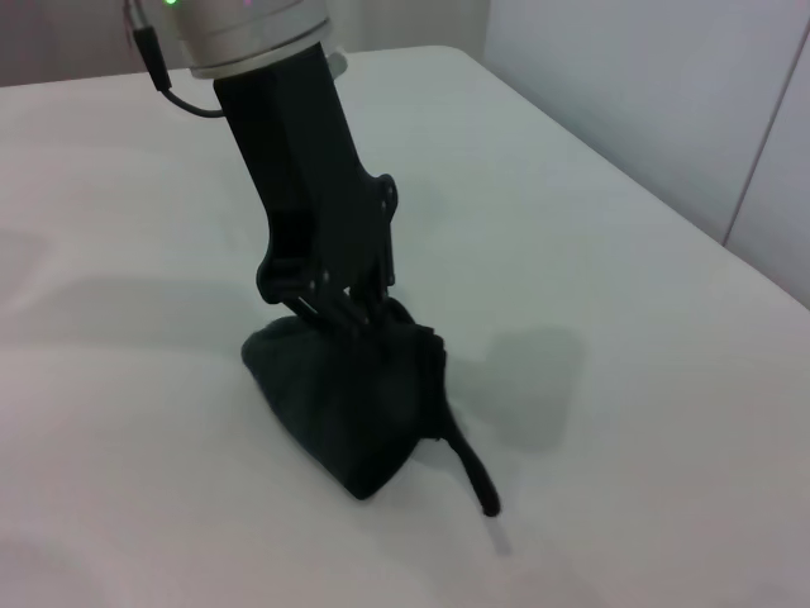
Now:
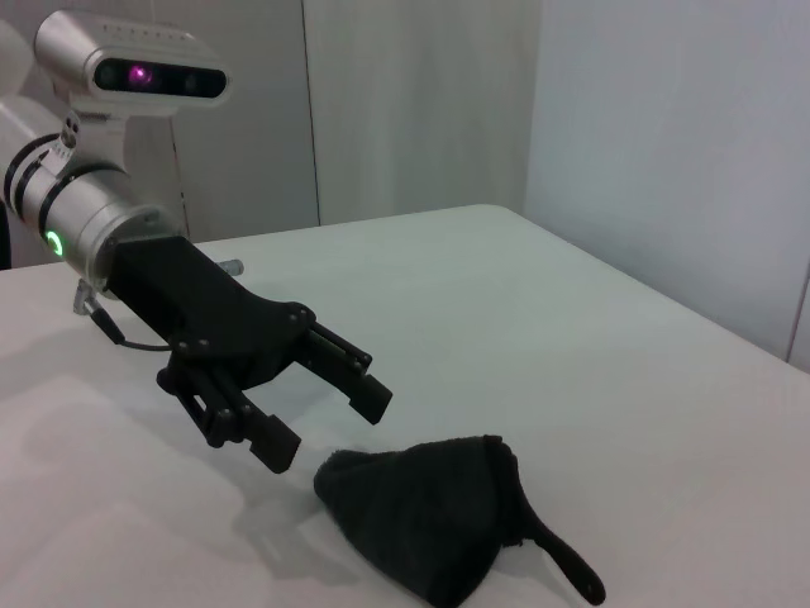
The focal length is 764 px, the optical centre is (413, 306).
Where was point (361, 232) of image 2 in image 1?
hidden
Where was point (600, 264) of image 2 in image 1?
[554, 126]
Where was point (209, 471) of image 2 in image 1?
[134, 334]
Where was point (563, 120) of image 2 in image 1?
out of view
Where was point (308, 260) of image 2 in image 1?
hidden
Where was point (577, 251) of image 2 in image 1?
[533, 110]
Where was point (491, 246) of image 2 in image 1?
[444, 99]
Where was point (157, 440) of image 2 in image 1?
[80, 298]
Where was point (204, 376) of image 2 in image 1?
moved
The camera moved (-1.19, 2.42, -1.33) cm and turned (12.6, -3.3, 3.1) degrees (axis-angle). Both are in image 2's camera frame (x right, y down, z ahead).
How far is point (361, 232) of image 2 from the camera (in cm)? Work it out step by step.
In image 1: hidden, so can't triangulate
Depth by eye ≈ 77.4 cm
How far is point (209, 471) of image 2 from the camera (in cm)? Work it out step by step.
In image 1: (134, 334)
Lens distortion: small
Without the rotation = (134, 334) rotated by (-12.6, 3.3, -3.1) degrees = (181, 519)
Disparity in y = 519 − 471 = 48 px
Pixels from centre = 519 − 306 = 213 px
Depth = (focal length × move down − pixels from centre × move ahead) / disparity = (764 × 2.42 − 213 × (-1.33)) / 48 = (1848.88 − (-283.29)) / 48 = 2132.17 / 48 = 44.4 cm
